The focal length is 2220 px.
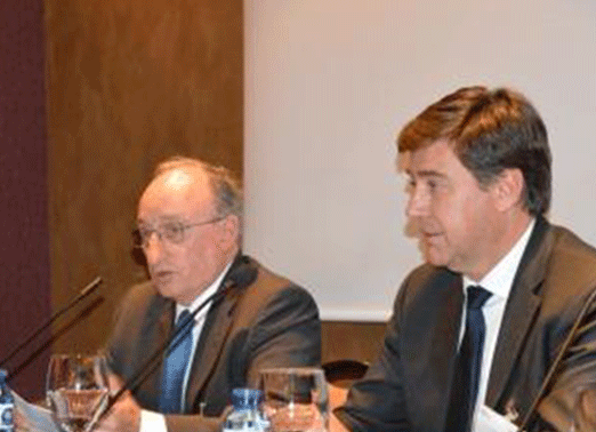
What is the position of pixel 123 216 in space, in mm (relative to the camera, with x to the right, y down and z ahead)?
(-648, 2, 8260)

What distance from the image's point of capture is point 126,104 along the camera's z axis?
27.0ft

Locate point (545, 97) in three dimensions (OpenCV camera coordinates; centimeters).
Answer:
(68, -32, 606)

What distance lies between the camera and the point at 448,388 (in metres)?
4.39

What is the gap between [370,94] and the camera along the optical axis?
684 cm

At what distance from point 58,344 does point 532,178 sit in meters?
4.28

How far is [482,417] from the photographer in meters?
3.97

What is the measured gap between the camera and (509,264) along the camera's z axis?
4406mm

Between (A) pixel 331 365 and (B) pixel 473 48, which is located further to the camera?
(B) pixel 473 48

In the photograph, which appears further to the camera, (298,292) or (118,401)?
(298,292)

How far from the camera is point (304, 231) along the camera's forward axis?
23.4 ft

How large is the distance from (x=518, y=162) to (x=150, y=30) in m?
3.88

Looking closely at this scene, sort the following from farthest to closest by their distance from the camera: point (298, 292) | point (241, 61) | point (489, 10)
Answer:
point (241, 61), point (489, 10), point (298, 292)

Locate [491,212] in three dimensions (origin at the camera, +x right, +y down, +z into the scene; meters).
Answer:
(0.39, -0.01, 4.41)

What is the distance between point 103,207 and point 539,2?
272 cm

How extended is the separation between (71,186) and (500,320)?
176 inches

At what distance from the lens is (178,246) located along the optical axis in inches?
218

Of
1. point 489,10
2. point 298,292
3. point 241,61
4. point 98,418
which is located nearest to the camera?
point 98,418

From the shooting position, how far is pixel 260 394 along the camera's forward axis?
322 centimetres

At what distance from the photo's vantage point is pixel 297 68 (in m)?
7.23

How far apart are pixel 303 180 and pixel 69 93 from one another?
1728 mm

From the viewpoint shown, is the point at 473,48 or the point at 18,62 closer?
the point at 473,48

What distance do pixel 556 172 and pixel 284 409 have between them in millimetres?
2977
